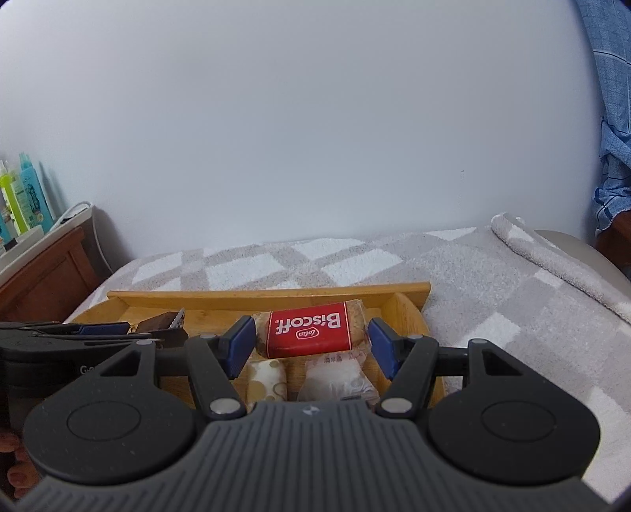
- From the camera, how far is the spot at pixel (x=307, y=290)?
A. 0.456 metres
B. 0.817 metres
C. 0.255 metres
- C
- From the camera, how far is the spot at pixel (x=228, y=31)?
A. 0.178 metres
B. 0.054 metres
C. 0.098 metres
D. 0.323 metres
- D
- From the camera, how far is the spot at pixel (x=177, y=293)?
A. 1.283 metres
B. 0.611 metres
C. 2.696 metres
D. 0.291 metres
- D
